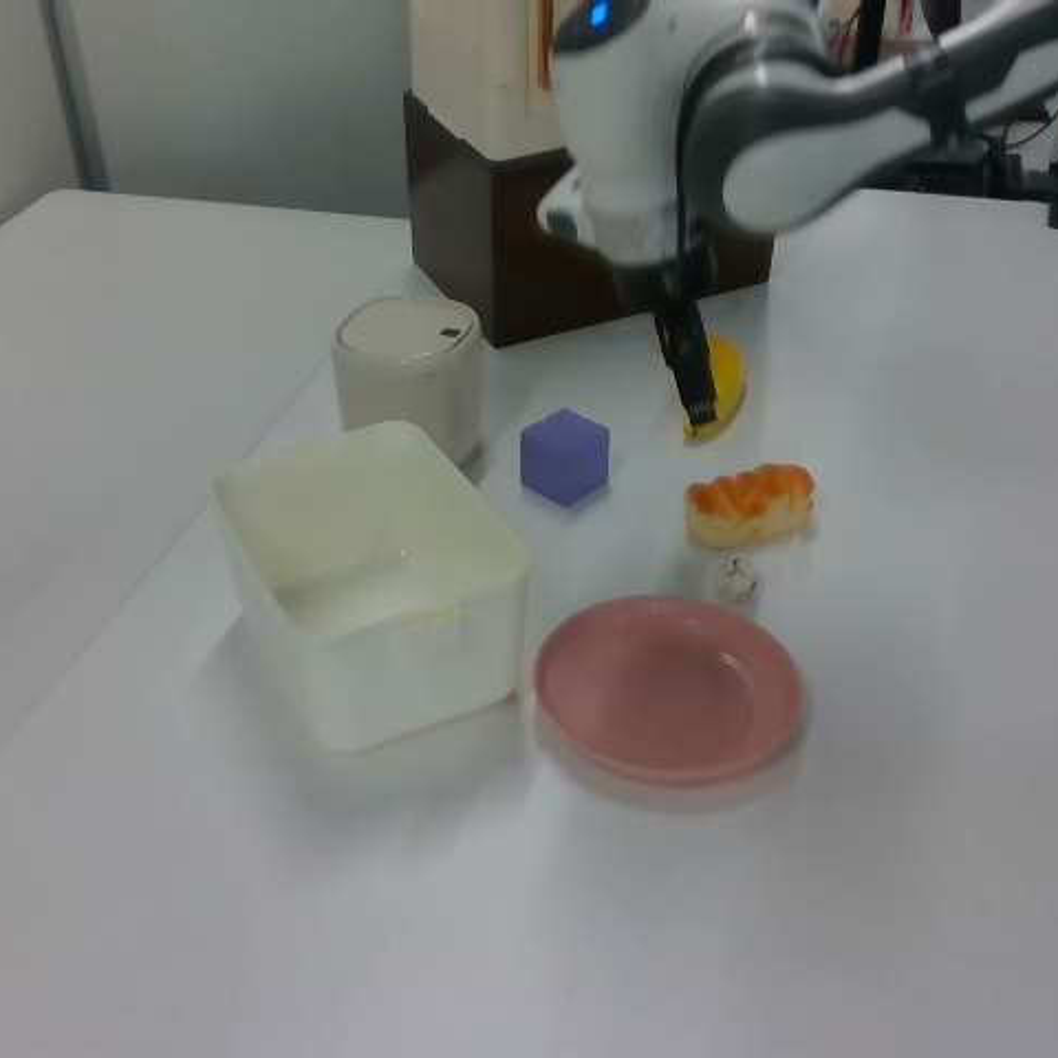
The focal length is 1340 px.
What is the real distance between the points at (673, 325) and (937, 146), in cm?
25.0
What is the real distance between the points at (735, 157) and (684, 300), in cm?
20.3
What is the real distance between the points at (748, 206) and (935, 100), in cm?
11.9
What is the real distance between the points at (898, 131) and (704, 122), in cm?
11.4
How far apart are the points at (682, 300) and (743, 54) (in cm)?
20.7
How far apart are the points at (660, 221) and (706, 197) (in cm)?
10.3
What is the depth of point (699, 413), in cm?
106.4
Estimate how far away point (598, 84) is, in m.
0.867
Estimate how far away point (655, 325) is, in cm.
104.6
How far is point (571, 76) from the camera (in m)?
0.872
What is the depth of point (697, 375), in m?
1.015
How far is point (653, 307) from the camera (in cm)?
101.1
